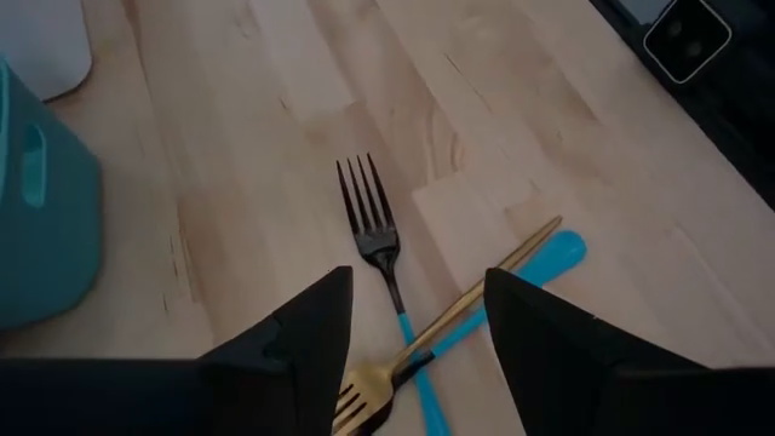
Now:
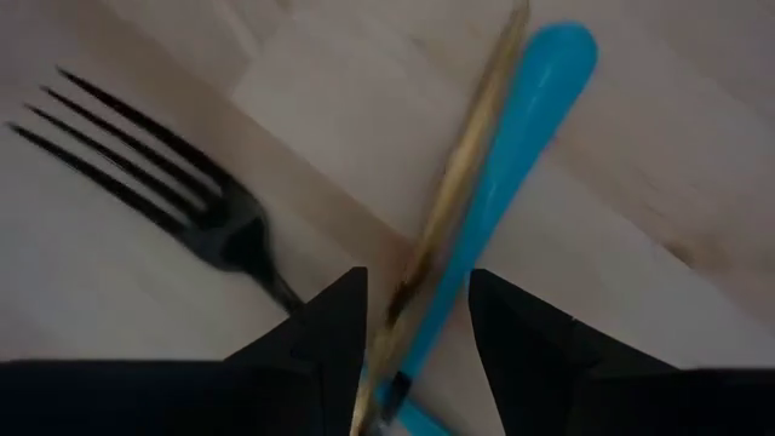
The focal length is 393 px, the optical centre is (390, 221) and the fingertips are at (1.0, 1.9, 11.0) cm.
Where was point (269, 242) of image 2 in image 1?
[395, 262]
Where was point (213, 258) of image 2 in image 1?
[365, 256]
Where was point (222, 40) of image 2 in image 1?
[421, 170]
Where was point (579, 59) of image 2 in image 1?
[576, 251]
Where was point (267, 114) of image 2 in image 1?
[424, 208]
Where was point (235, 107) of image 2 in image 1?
[413, 199]
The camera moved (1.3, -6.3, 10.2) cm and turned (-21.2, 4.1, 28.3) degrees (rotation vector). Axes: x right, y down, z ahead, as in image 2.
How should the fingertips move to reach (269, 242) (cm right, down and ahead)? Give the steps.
Match in image 1: (395, 262)
Lens distortion: small
With the camera's turn undone = (395, 262) rotated by (21.2, -4.1, -28.3) degrees = (350, 119)
Disparity in y = 119 - 242 = -123 px
Pixels from centre = 119 - 221 = -102 px
Depth = (focal length · move down - pixels from centre · move ahead) / disparity = (393 · (-6.3) - (-102) · 10.2) / (-123) = (-2475.9 - (-1040.4)) / (-123) = -1435.5 / (-123) = 11.7 cm
Right of the camera = (x - centre x) · depth / focal length = (269 - 390) · 11.7 / 393 = -3.6 cm
Down from the camera = (y - centre y) · depth / focal length = (242 - 221) · 11.7 / 393 = 0.6 cm
From the fingertips = (right, down, depth) - fingertips = (-3.6, 0.6, 11.7) - (1.0, 1.9, 11.0) = (-4.6, -1.3, 0.7) cm
If I closed now, would that point be between the fingertips? maybe
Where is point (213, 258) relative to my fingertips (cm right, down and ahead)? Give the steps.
Match in image 1: (365, 256)
Lens distortion: small
With the camera's turn undone = (365, 256) rotated by (21.2, -4.1, -28.3) degrees = (320, 129)
Disparity in y = 129 - 258 = -129 px
Pixels from centre = 129 - 221 = -92 px
Depth = (focal length · move down - pixels from centre · move ahead) / disparity = (393 · (-6.3) - (-92) · 10.2) / (-129) = (-2475.9 - (-938.4)) / (-129) = -1537.5 / (-129) = 11.9 cm
Right of the camera = (x - centre x) · depth / focal length = (213 - 390) · 11.9 / 393 = -5.4 cm
Down from the camera = (y - centre y) · depth / focal length = (258 - 221) · 11.9 / 393 = 1.1 cm
From the fingertips = (right, down, depth) - fingertips = (-5.4, 1.1, 11.9) - (1.0, 1.9, 11.0) = (-6.4, -0.8, 0.9) cm
If I closed now, would that point be between the fingertips? no
